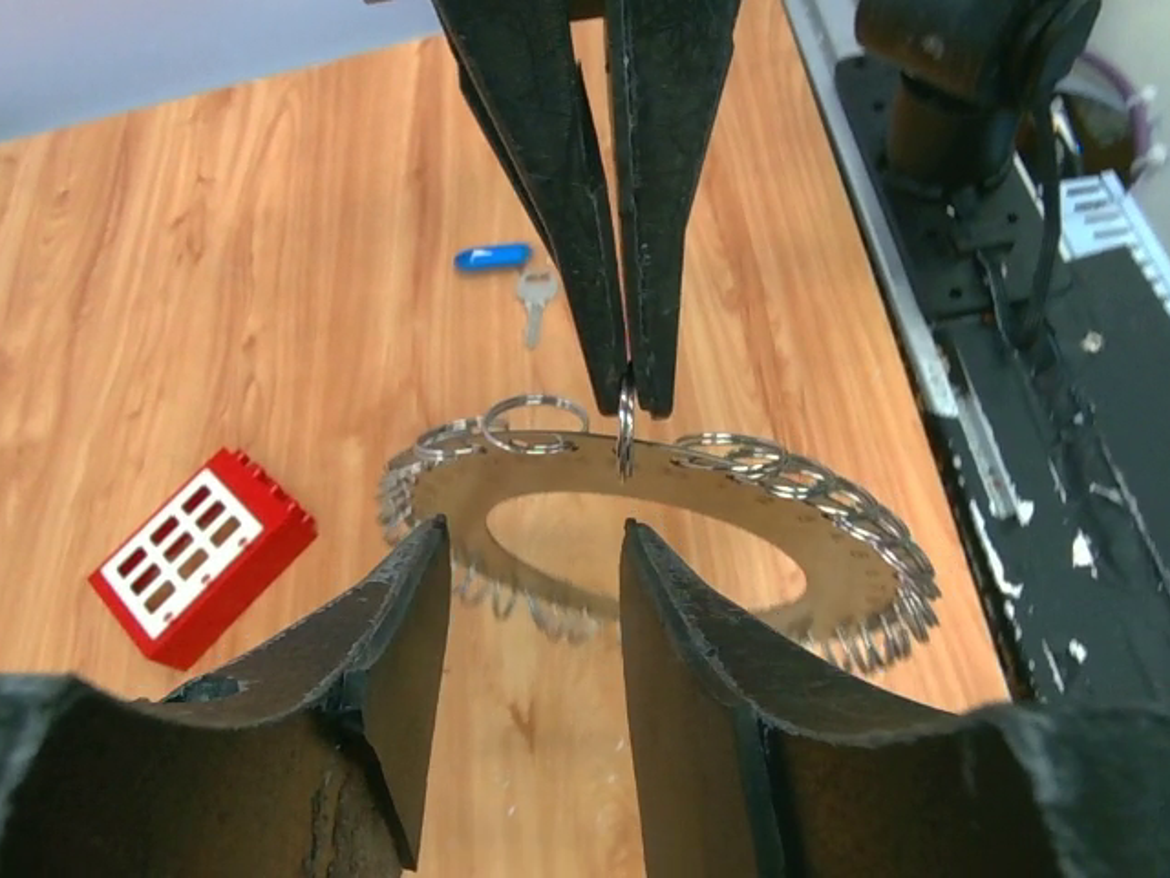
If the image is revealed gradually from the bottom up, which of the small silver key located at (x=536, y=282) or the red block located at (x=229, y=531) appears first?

the red block

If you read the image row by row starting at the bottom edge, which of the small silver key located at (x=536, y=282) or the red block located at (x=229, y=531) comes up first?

the red block

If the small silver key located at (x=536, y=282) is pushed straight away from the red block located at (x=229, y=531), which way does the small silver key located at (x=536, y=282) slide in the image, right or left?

right

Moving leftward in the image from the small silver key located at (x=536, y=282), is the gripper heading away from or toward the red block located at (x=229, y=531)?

toward

